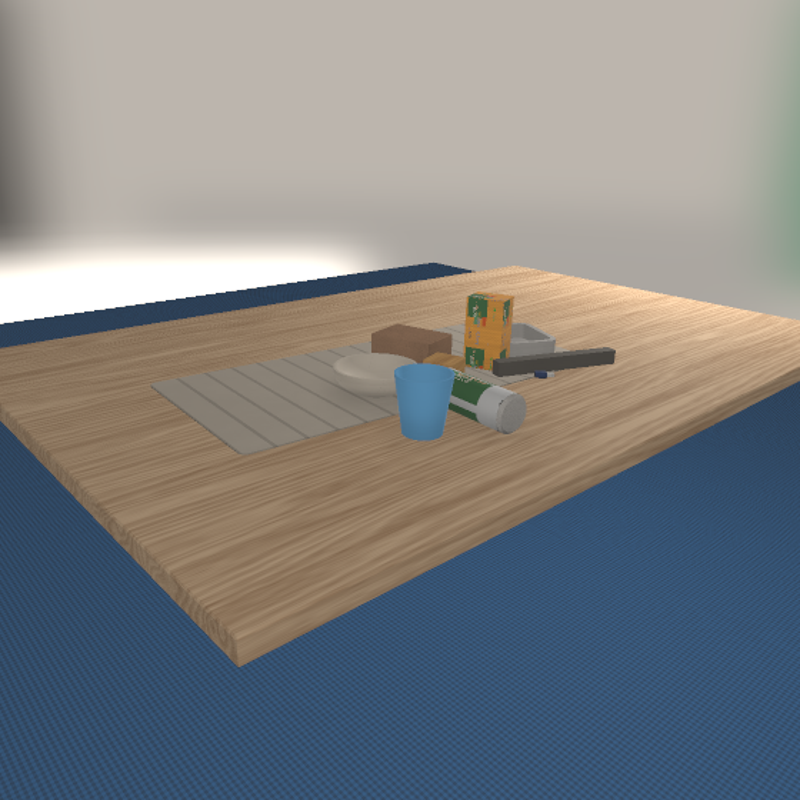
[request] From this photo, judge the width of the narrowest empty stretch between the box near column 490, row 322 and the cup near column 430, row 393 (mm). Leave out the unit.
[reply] 233
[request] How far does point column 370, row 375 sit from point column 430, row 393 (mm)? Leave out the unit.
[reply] 235
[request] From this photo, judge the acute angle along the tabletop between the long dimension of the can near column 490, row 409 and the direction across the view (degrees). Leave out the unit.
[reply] 52
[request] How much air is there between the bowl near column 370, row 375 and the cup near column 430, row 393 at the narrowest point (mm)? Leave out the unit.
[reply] 60
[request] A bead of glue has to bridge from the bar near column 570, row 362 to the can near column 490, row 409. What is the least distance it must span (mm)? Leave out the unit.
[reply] 121
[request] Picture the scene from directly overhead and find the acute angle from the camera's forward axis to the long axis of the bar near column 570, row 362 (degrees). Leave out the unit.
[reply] 67
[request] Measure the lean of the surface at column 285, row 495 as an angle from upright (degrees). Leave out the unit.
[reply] 90
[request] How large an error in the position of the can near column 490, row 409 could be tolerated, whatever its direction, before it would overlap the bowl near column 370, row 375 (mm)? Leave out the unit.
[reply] 30
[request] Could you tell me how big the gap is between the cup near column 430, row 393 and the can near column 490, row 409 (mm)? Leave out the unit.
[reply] 31
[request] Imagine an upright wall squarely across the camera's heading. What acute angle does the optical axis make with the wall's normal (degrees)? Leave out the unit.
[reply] 21
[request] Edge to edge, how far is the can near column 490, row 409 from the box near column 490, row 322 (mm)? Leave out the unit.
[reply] 142
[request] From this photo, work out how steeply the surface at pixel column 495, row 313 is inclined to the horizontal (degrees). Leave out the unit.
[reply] 89
